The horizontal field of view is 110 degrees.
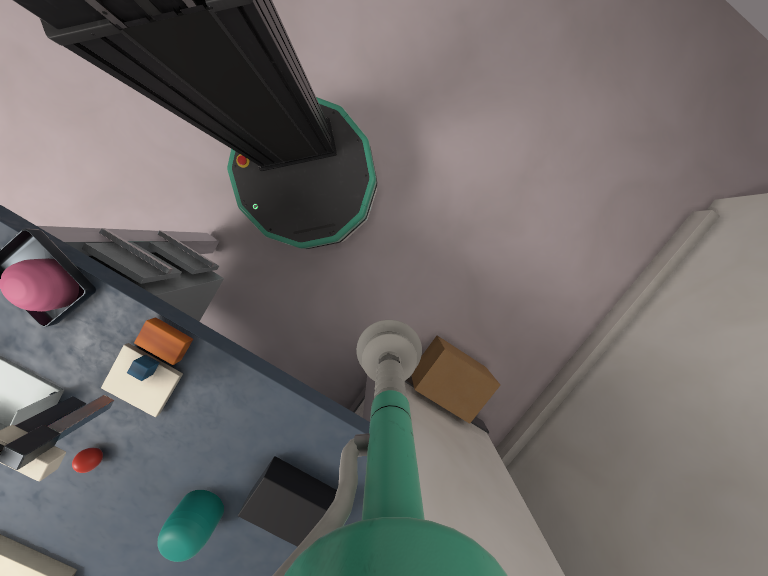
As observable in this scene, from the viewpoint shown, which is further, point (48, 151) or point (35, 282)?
point (48, 151)

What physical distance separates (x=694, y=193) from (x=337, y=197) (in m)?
1.668

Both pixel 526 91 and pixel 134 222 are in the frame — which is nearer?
pixel 526 91

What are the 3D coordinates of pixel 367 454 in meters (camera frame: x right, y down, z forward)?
(-0.006, 0.060, 0.098)

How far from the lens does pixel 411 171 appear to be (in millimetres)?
1249

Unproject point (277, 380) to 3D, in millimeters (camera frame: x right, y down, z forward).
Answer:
(-242, 210, 613)

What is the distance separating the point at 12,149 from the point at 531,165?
2355 millimetres

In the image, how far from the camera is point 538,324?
1.384 meters

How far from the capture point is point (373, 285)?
52.78 inches

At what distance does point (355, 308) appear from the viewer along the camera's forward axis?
136.0 centimetres

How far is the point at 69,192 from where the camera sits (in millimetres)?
1250

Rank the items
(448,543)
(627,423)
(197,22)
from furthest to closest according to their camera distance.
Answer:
(627,423) > (197,22) > (448,543)

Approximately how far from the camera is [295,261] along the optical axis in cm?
131.6

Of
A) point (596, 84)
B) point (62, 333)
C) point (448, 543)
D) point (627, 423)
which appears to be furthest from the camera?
point (596, 84)

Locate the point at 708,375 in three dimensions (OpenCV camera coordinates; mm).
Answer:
(1138, 307, 947)

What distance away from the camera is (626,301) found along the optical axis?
4.343ft

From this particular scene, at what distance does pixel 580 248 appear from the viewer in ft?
4.326

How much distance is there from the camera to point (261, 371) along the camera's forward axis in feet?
1.993

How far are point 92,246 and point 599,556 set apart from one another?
182.9 cm

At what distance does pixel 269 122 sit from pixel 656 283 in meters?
1.725

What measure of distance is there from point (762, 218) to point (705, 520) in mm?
1148

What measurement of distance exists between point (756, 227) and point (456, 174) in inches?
46.98

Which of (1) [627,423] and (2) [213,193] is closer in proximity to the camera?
(1) [627,423]
